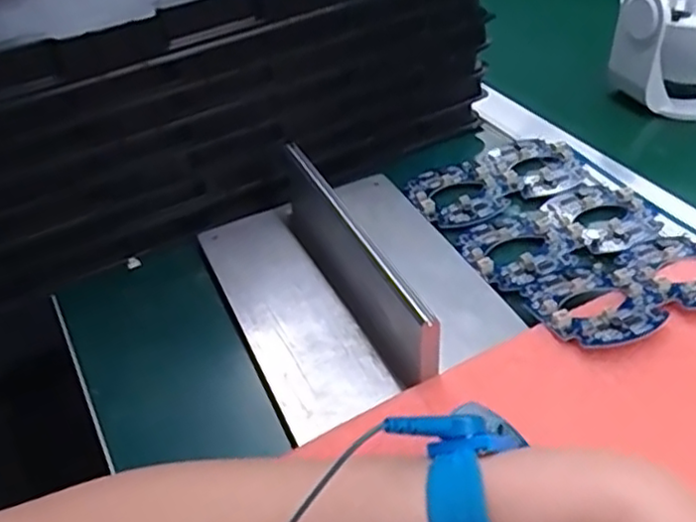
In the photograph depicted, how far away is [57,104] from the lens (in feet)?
1.214

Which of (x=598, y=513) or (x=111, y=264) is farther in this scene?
(x=111, y=264)

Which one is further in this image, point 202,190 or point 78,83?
point 202,190

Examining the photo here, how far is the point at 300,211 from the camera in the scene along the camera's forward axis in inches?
18.39

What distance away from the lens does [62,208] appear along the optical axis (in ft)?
1.338

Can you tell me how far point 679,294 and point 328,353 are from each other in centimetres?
19.1

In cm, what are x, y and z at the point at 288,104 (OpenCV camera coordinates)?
(-3.9, -10.3, 45.0)

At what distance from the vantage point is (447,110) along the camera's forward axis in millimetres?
526

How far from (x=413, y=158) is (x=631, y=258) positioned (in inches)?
7.54

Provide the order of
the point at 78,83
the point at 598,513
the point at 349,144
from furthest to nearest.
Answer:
the point at 349,144
the point at 78,83
the point at 598,513

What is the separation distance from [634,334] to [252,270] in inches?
8.63

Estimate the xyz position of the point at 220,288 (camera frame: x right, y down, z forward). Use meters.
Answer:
(-0.076, 0.016, 0.410)

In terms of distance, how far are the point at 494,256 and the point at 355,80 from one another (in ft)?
0.502

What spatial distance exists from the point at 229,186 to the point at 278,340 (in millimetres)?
131

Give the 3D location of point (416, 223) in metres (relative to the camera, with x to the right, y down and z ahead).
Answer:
(0.045, -0.024, 0.448)

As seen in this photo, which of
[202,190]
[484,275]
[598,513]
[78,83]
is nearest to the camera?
[598,513]

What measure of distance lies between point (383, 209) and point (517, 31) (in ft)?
4.765

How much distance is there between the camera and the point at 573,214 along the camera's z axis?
1.468 feet

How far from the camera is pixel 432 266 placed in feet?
1.351

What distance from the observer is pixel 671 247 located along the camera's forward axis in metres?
0.406

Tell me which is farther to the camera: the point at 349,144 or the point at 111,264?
the point at 349,144

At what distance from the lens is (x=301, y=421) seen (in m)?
0.339

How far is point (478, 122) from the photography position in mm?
552
